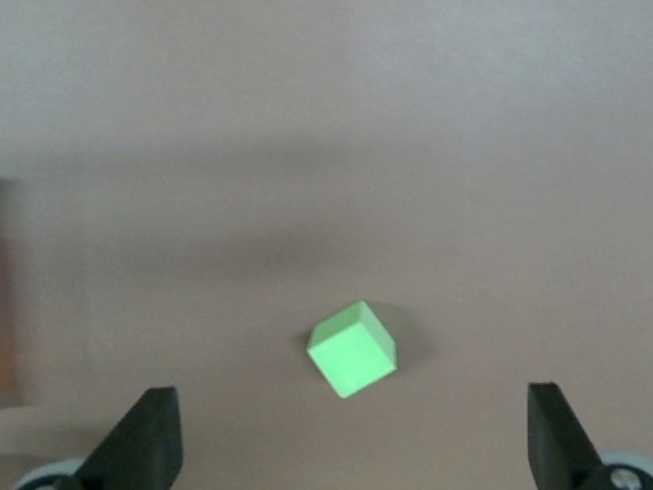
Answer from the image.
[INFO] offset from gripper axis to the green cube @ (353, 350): left 3 cm, down 15 cm
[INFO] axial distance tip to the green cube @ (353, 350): 38 cm
